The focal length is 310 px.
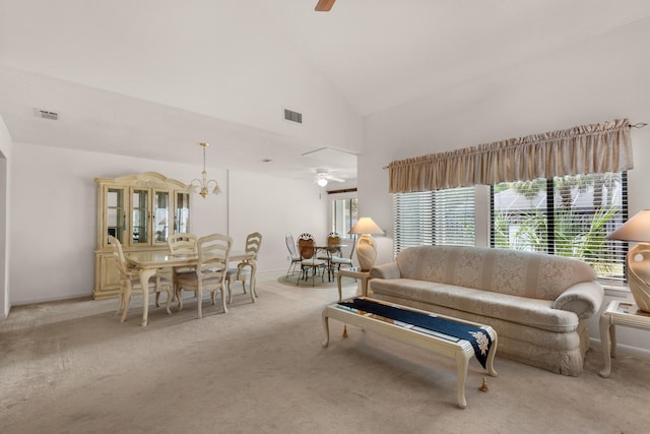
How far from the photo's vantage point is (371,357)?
266 centimetres

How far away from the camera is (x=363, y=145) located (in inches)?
202

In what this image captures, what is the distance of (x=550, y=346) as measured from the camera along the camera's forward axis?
238cm

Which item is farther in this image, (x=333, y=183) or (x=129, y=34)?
(x=333, y=183)

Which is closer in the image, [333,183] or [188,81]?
[188,81]

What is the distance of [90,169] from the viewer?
5047 millimetres

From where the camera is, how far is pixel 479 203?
3.83 metres

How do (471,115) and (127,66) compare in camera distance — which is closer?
(127,66)

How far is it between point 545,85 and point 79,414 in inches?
194

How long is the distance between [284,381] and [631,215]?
3.40m

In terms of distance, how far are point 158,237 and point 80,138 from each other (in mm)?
1914

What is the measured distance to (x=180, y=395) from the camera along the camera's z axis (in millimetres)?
2076

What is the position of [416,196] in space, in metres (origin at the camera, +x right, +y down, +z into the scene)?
(1.37, -0.30, 4.55)

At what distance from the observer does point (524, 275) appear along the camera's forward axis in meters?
3.08

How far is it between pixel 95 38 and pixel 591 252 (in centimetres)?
514

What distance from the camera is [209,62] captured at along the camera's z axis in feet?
11.0

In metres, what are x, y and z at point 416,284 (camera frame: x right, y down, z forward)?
(1.06, 0.78, 3.54)

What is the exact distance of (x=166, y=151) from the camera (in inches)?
198

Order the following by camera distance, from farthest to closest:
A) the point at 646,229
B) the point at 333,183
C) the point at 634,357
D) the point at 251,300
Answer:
the point at 333,183, the point at 251,300, the point at 634,357, the point at 646,229

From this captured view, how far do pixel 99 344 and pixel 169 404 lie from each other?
1536 millimetres

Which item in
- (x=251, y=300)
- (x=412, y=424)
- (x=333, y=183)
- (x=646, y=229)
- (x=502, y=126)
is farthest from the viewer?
(x=333, y=183)

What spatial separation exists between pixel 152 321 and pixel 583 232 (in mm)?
4830

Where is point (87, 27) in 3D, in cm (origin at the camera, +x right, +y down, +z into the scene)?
(-210, -167, 271)
